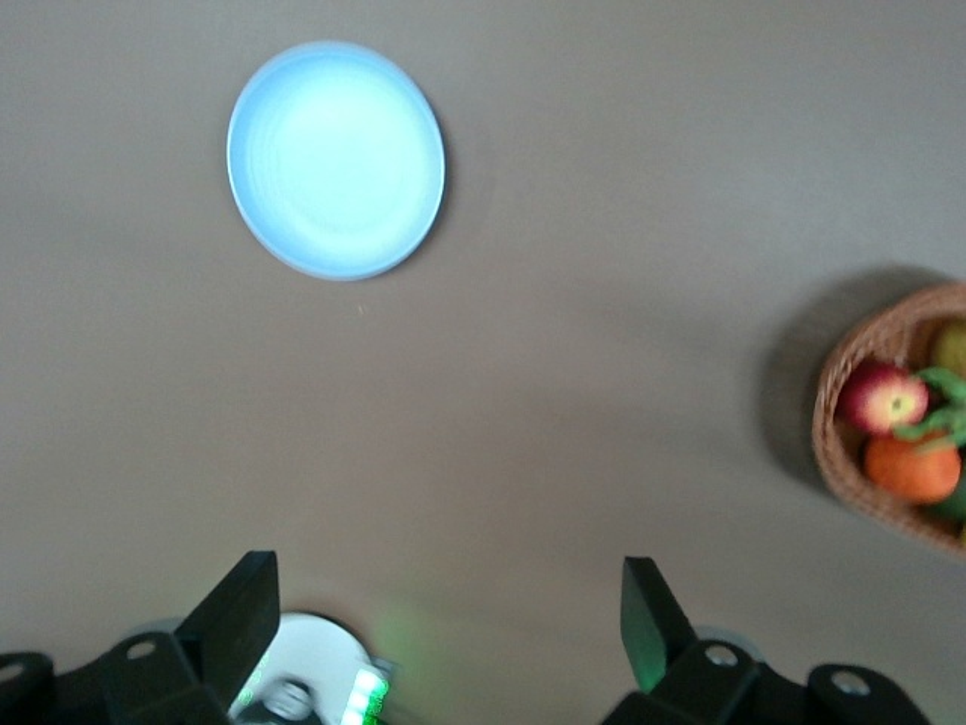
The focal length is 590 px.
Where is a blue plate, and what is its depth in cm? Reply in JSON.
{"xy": [337, 165], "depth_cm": 53.9}
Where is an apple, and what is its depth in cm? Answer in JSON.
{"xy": [883, 396], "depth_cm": 52.1}
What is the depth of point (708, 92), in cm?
51.6
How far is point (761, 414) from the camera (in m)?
0.61
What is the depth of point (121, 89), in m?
0.53
